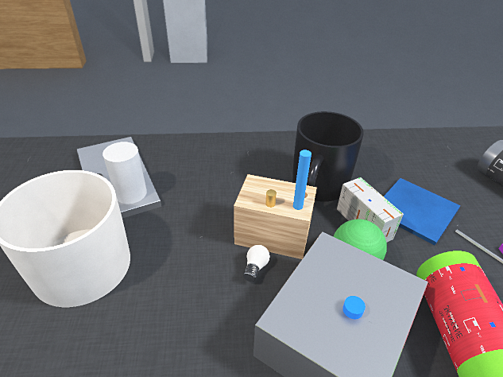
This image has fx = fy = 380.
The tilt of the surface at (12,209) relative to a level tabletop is 89 deg.
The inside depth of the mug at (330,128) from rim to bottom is 86 mm.
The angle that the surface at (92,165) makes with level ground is 0 deg.
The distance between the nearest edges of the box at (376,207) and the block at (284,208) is 47 mm.
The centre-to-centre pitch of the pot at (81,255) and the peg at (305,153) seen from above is 235 mm.
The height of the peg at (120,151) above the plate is 65 mm.
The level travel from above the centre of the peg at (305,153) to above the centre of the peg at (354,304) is 123 mm.
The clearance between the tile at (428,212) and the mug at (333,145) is 43 mm.
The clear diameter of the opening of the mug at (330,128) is 75 mm.
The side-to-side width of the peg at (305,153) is 11 mm.
